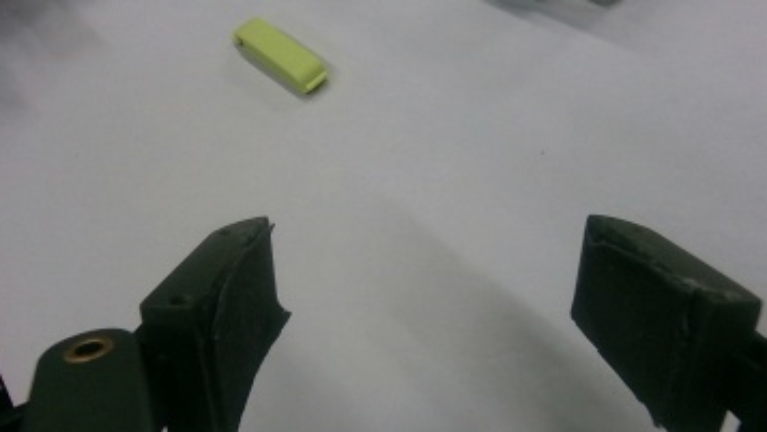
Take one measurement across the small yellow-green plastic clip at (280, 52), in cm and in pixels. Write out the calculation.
True size ≈ 1.6 cm
Opposite edges: (268, 70), (291, 39)
Apparent size = √((291 - 268)² + (70 - 39)²) = 39 px
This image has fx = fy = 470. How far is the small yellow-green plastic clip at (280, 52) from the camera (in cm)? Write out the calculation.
Distance = focal length · true size / apparent size = 470 · 1.6 / 39 = 19.3 cm
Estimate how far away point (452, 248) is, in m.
0.15
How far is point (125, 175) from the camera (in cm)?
20.4
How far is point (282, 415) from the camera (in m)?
0.14
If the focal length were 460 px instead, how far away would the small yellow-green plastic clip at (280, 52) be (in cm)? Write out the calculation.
Distance = focal length · true size / apparent size = 460 · 1.6 / 39 = 18.9 cm
